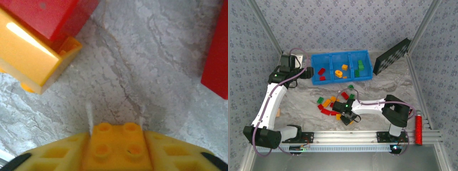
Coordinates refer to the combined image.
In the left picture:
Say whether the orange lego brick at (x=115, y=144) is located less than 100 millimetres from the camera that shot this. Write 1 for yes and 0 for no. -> 1
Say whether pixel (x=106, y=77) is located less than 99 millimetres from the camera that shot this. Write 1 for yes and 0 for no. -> 1
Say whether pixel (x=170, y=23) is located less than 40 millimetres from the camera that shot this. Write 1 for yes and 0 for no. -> 0
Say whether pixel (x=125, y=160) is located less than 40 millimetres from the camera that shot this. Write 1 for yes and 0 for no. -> 0
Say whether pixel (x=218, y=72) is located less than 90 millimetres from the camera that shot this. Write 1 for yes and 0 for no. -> 1
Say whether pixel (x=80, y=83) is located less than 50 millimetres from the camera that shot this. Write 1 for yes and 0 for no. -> 0
